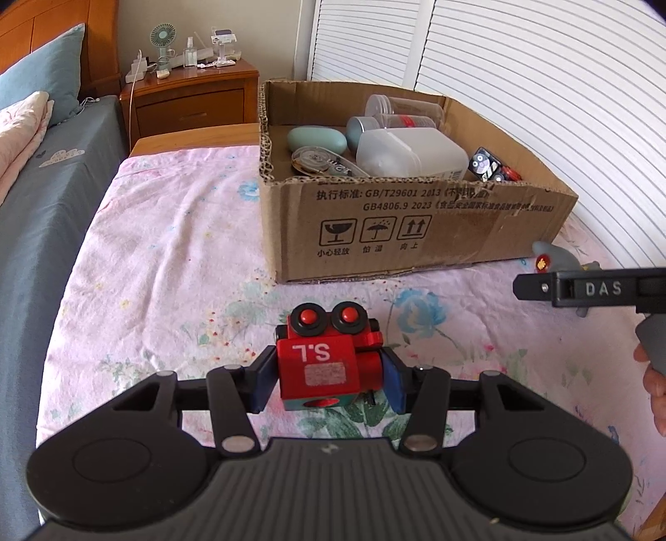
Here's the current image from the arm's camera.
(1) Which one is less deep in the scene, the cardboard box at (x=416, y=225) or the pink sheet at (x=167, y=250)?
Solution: the cardboard box
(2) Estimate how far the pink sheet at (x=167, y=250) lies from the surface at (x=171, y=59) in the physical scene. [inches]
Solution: 44.9 in
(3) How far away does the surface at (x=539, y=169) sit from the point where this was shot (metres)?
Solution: 0.233 m
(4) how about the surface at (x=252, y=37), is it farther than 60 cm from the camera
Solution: yes
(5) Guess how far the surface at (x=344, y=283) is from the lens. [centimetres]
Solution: 20.6 cm
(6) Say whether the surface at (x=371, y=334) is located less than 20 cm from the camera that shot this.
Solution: yes
